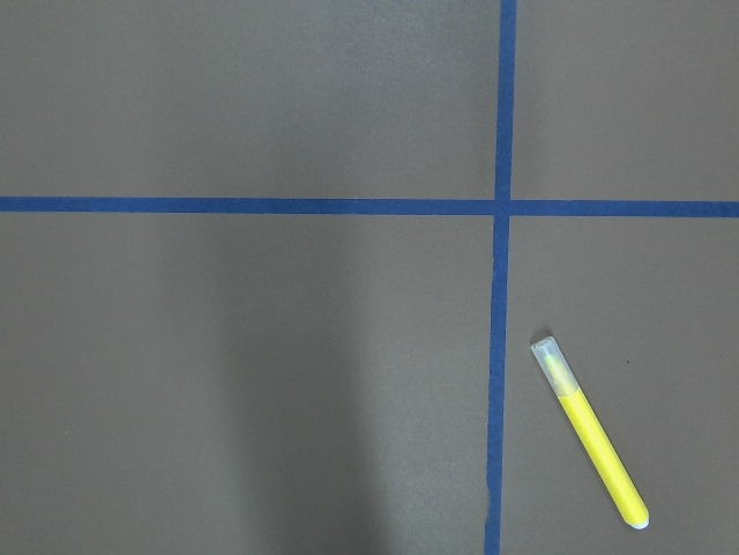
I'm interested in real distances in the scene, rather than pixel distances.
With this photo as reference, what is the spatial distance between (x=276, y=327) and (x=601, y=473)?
0.756 feet

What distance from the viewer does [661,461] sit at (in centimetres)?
34.5

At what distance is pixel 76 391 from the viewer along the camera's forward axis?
366 mm

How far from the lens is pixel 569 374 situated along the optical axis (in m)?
0.34

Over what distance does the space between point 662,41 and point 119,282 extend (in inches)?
15.01

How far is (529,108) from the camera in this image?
33.5cm

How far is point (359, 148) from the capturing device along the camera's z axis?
34.3 cm

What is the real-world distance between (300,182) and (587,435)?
0.24 m

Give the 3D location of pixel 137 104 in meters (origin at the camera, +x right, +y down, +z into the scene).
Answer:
(-0.153, -0.112, 0.351)

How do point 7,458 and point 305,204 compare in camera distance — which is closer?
point 305,204

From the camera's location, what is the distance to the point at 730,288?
13.19 inches

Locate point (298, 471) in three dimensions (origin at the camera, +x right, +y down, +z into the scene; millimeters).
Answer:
(-48, 132, 359)

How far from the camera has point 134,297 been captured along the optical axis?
1.178 ft

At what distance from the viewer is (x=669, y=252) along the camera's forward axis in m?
0.34

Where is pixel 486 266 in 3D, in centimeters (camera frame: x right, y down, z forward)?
(7.5, -0.6, 34.3)

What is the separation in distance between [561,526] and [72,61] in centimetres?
44.6

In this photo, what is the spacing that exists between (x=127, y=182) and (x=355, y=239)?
15.7cm

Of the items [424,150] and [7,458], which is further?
[7,458]

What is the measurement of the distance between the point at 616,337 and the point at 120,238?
1.087 ft

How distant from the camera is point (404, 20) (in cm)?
33.7

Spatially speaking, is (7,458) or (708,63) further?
(7,458)
